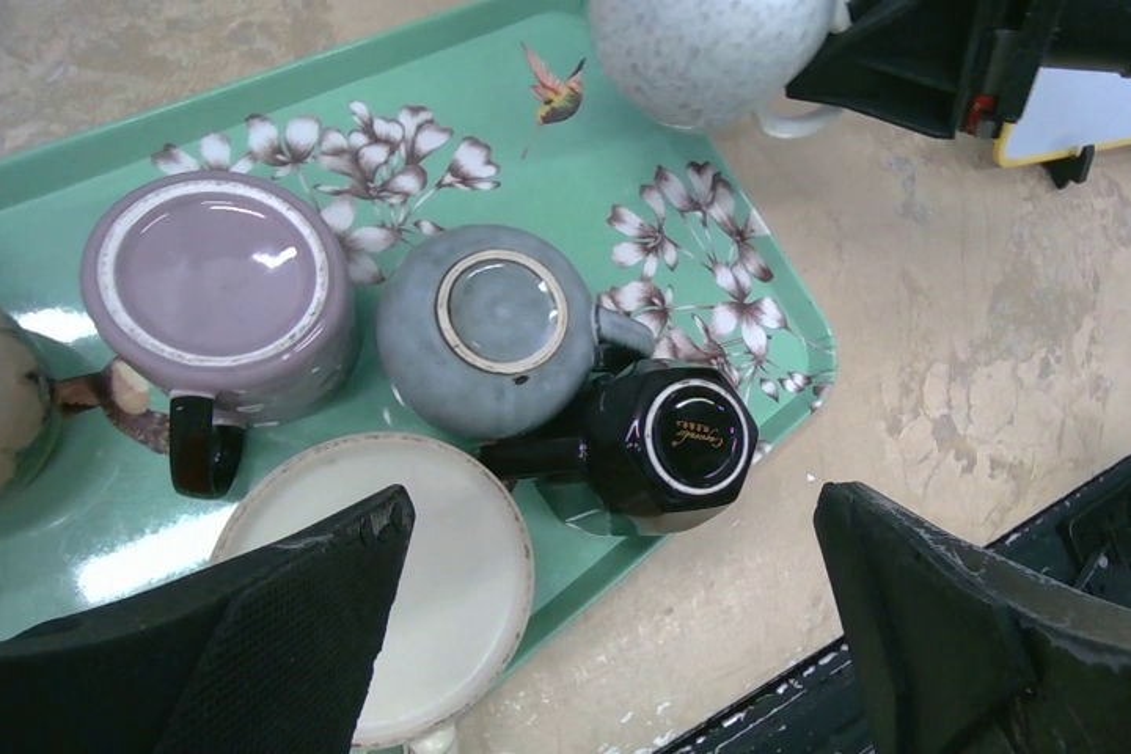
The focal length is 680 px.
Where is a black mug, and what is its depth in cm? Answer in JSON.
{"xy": [651, 439], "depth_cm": 26.4}
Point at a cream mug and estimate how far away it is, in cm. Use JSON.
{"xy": [701, 58], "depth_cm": 27.2}
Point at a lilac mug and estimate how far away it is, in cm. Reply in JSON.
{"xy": [215, 289], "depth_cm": 23.6}
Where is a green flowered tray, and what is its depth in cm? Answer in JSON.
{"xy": [391, 126], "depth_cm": 36.1}
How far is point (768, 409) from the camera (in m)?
0.423
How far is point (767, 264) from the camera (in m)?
0.437
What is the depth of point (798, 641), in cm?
40.6
